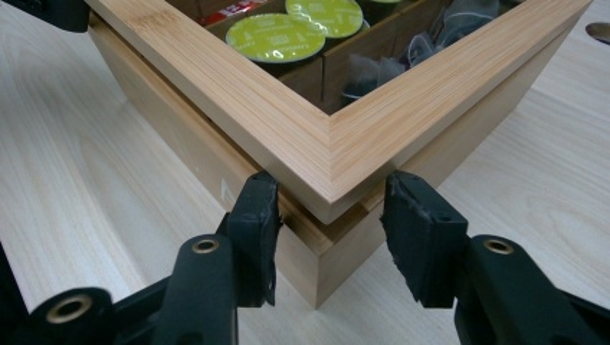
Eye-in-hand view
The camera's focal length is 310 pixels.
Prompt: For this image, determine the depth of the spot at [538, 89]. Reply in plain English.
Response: The camera's distance to the spot at [538, 89] comes out to 0.268 m.

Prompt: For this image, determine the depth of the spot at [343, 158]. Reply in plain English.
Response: The camera's distance to the spot at [343, 158] comes out to 0.085 m.

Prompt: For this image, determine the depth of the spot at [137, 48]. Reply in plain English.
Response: The camera's distance to the spot at [137, 48] comes out to 0.143 m.

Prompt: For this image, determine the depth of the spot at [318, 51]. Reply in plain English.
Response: The camera's distance to the spot at [318, 51] comes out to 0.169 m.

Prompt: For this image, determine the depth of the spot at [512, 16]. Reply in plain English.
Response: The camera's distance to the spot at [512, 16] comes out to 0.167 m.

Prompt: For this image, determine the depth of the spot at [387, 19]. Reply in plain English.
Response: The camera's distance to the spot at [387, 19] comes out to 0.192 m.

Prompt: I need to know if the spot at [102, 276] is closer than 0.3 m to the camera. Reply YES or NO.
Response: YES

